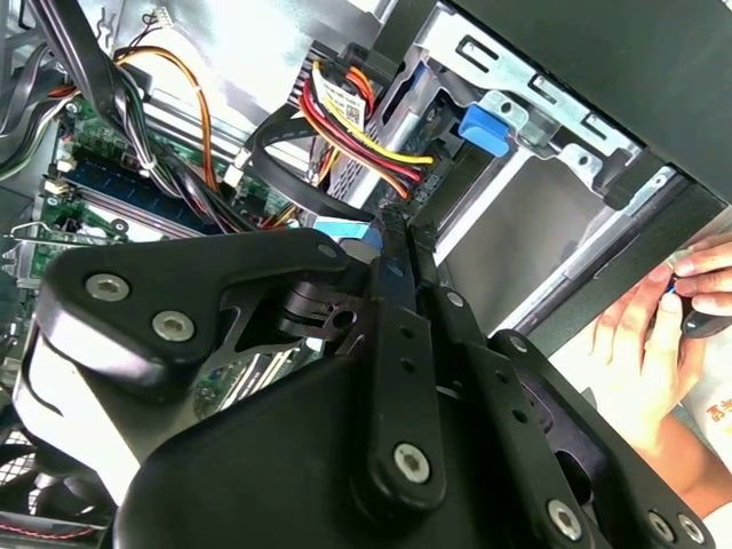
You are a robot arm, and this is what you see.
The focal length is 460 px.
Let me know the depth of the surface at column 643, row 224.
approximately 15.8cm

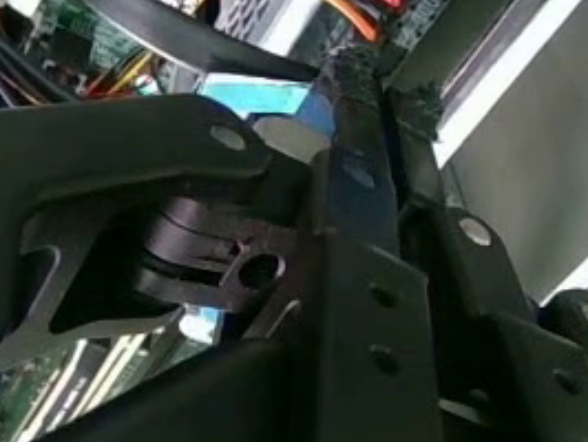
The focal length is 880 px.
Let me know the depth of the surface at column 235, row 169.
approximately 10.5cm

